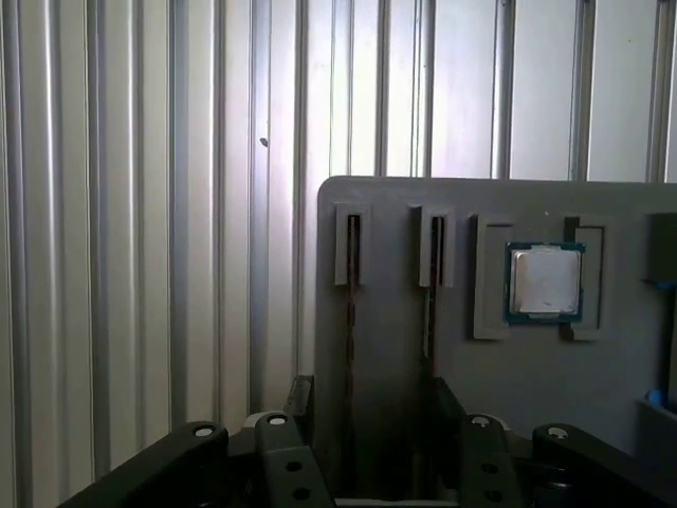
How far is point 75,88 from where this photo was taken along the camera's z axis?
20.1cm

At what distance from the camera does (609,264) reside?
7.54 inches

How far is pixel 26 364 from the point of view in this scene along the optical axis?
0.21 meters

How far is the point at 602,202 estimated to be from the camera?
201mm

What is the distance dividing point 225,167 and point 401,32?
0.11 metres

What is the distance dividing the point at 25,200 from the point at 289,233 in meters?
0.13

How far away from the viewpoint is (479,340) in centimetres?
20.4

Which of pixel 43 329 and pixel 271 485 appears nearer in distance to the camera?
pixel 271 485

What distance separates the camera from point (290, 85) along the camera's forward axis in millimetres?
202

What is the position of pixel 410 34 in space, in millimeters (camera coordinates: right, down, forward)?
(35, -109, 202)

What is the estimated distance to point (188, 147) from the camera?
203 mm

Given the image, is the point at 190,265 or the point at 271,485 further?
the point at 190,265

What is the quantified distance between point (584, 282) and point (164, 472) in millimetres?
187

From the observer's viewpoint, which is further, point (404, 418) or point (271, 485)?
point (404, 418)

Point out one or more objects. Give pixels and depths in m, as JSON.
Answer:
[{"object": "processor", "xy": [543, 282], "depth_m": 0.191}, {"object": "tray", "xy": [392, 264], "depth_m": 0.201}, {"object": "ram", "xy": [351, 255], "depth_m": 0.193}]

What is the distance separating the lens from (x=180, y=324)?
8.20 inches

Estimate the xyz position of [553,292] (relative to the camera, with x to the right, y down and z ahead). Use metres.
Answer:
(0.099, 0.015, 0.191)

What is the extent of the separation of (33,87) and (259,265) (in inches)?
5.49
